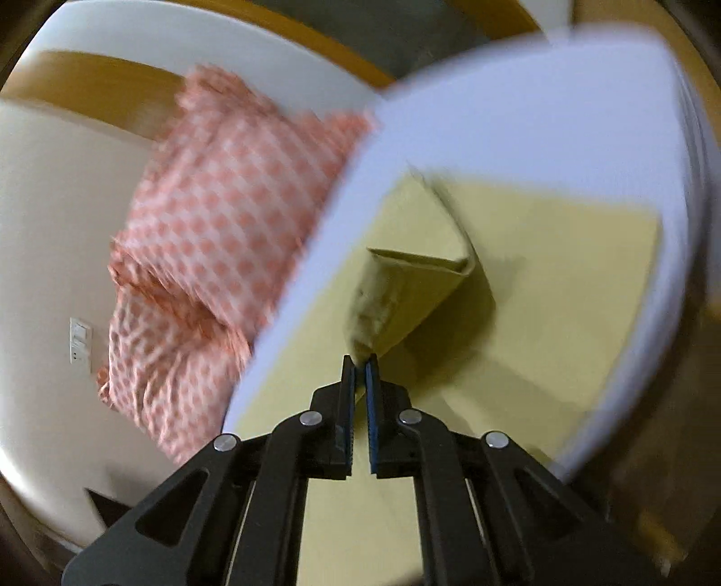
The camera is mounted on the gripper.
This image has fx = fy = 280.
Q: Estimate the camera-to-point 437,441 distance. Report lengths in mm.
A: 67 millimetres
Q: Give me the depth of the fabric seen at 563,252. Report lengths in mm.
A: 89 millimetres
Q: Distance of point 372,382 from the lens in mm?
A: 101 millimetres
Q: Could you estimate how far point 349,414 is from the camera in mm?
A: 86 millimetres
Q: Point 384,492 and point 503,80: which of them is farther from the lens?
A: Point 503,80
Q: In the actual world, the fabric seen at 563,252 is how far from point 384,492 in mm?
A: 137 millimetres
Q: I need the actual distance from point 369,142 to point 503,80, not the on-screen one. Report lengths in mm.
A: 229 millimetres
